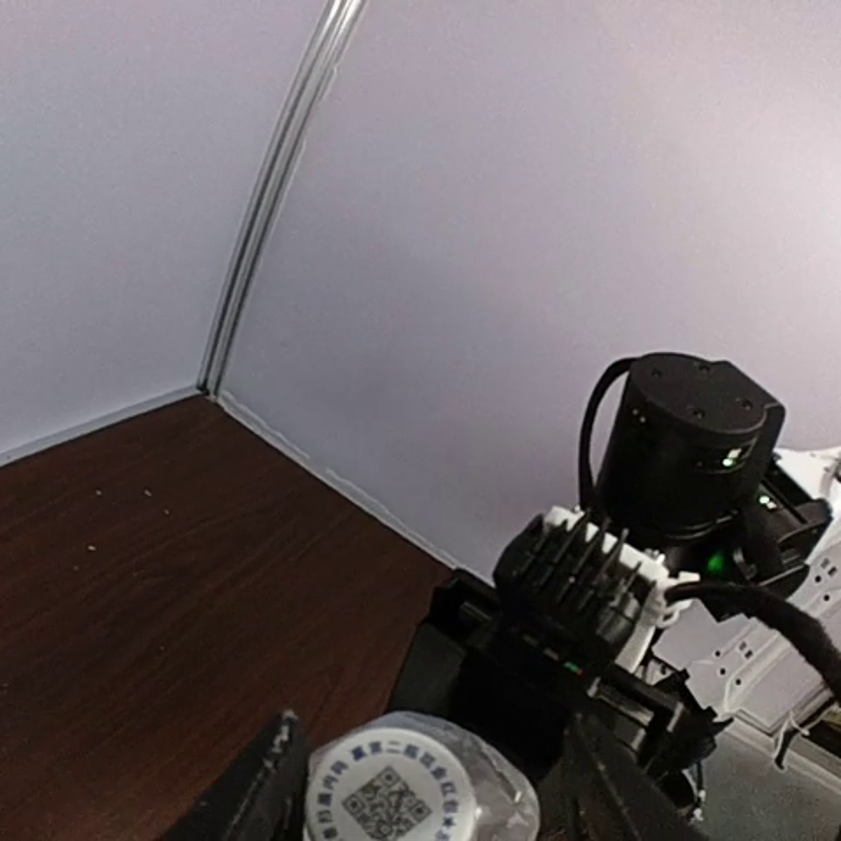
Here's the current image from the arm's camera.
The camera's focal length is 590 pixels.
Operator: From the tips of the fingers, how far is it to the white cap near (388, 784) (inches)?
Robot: Close to 0.5 in.
